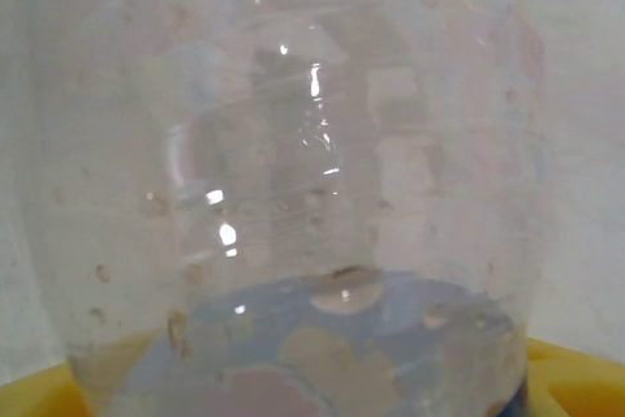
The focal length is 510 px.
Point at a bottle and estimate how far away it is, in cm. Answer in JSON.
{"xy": [280, 171], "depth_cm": 22.3}
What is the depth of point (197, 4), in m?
0.23
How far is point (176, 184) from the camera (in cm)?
21.0
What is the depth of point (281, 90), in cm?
23.2
